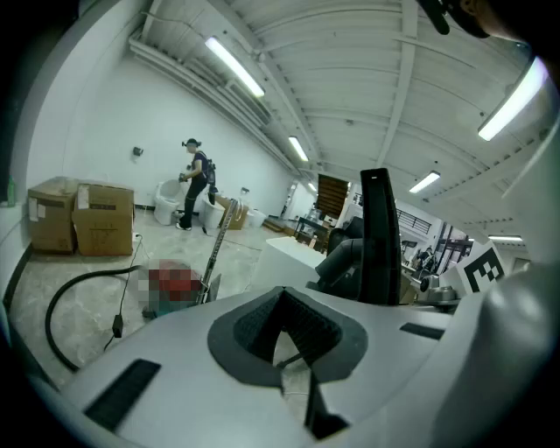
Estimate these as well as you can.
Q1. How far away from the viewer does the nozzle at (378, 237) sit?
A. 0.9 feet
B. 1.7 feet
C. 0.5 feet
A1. C

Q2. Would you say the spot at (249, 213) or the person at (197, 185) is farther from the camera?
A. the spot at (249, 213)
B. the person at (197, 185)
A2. A

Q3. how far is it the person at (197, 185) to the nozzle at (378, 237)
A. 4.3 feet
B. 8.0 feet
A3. B

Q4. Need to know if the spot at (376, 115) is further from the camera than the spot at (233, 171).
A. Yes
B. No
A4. B

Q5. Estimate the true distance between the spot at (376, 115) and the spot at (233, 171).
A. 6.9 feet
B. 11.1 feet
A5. B

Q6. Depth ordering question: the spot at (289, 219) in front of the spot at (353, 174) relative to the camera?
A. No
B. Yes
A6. A

